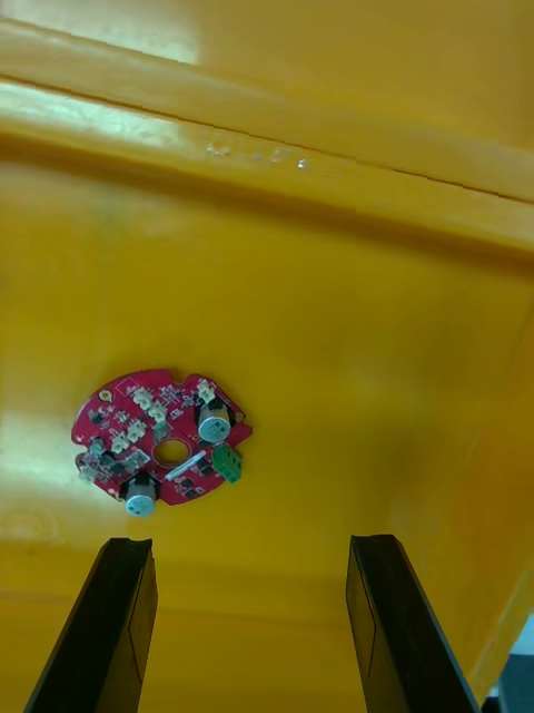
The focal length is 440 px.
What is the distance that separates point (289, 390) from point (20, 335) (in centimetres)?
14.2

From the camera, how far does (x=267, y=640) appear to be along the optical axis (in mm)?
291

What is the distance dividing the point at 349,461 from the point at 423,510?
62mm

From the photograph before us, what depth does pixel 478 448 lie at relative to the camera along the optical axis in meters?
0.255

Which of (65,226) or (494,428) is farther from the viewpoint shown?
(494,428)

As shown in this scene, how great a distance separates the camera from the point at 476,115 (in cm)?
19.8

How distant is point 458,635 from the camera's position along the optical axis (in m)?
0.245

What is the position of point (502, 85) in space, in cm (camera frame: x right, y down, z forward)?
(11.1, -11.7, 19.4)

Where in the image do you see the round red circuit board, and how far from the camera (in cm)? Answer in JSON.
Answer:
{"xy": [161, 437], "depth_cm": 23.3}

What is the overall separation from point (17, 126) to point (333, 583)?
0.989 feet

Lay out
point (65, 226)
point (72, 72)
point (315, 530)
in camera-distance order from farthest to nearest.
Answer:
point (315, 530) → point (65, 226) → point (72, 72)

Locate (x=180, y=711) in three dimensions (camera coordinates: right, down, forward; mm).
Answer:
(-44, 214, 253)

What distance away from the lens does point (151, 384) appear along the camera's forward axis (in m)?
0.221

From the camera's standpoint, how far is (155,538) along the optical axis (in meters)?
0.269

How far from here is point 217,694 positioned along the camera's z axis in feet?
0.861

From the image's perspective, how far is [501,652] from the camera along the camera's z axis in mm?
226

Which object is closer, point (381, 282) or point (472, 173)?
point (472, 173)

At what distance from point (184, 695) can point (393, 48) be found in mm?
361
